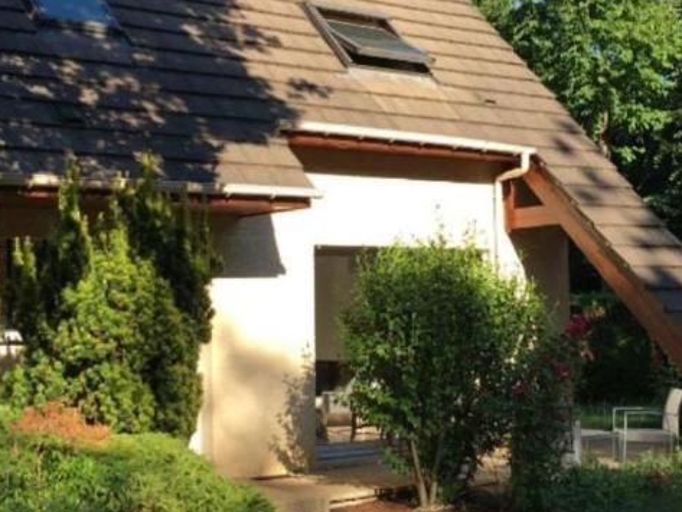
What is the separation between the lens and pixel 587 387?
22.1 meters

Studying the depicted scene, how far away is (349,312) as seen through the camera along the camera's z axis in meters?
10.3

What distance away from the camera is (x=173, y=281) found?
30.4ft

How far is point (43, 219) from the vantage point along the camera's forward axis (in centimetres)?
1043

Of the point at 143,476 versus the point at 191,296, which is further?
the point at 191,296

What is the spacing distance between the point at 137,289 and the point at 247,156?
2622 millimetres

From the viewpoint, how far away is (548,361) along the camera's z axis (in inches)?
395

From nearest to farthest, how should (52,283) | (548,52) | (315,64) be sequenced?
(52,283), (315,64), (548,52)

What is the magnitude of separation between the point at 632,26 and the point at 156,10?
1845 cm

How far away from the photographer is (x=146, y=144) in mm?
10649

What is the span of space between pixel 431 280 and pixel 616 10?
2010cm

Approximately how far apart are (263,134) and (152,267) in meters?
2.90

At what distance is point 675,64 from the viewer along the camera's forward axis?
99.2 feet

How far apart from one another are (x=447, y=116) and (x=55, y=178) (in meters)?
5.00

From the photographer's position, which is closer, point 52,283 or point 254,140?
point 52,283

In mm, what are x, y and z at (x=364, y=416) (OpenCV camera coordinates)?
(211, 1433, 10206)

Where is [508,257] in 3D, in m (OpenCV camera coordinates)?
(2.03, 0.02, 13.71)

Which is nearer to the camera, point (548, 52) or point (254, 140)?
point (254, 140)

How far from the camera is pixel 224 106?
38.2 ft

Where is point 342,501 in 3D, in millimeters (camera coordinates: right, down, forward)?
(20, 2355, 10964)

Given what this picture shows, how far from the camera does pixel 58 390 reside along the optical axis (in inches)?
346

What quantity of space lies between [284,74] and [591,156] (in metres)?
4.04

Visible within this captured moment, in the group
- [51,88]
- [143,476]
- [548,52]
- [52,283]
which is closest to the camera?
[143,476]
